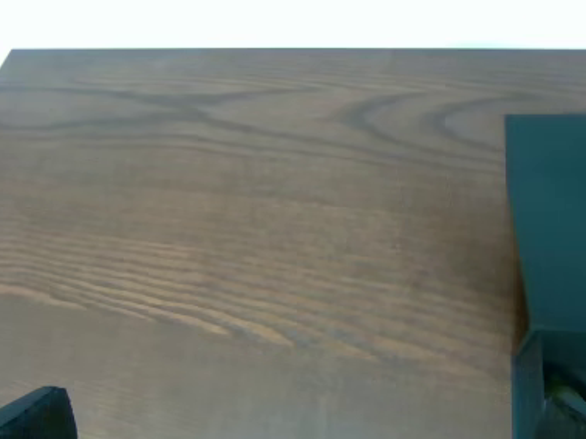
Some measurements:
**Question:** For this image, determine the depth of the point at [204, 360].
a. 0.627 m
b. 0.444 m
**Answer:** b

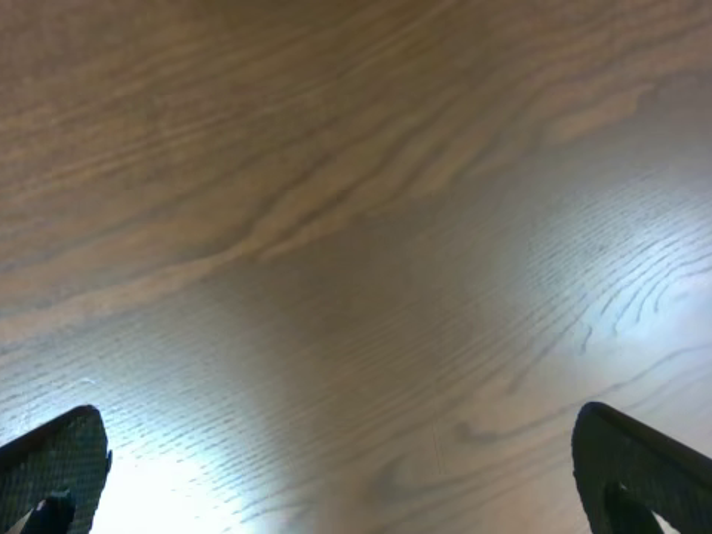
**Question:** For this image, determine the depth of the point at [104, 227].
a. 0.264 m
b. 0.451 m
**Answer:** a

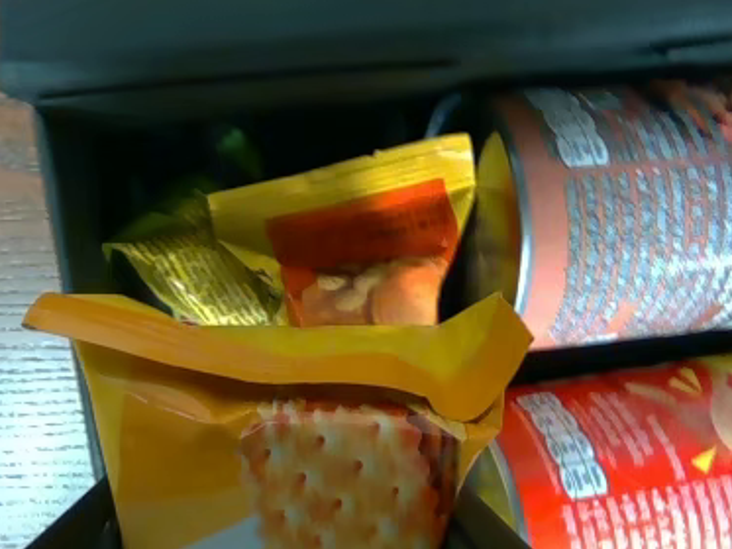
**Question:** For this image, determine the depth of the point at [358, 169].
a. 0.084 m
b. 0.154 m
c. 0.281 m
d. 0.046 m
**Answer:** b

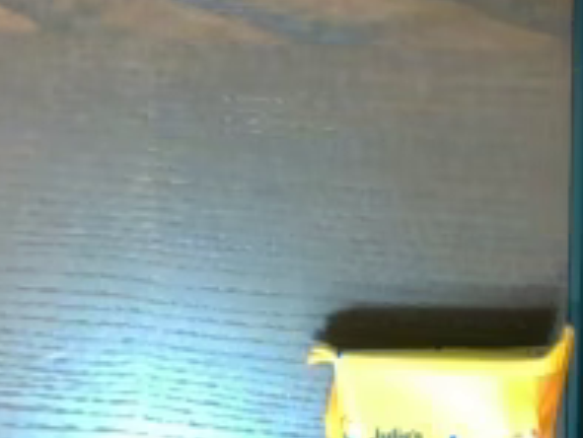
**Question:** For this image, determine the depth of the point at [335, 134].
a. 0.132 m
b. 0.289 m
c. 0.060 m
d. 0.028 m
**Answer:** b

